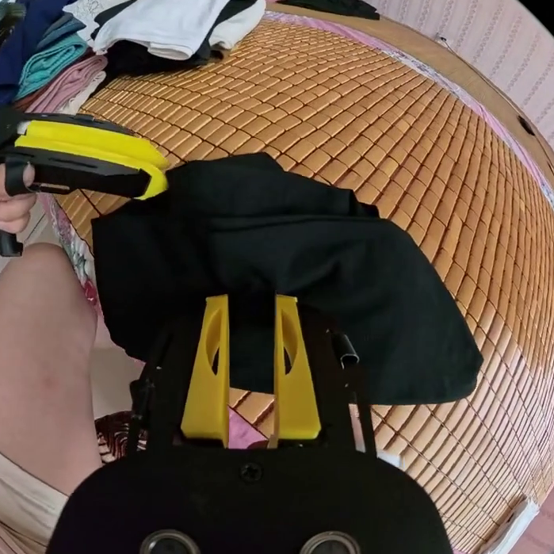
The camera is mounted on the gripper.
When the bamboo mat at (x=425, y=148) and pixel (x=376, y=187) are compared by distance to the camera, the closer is pixel (x=376, y=187).
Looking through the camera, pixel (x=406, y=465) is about fifteen centimetres away.
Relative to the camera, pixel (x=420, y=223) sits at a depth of twenty-two centimetres.
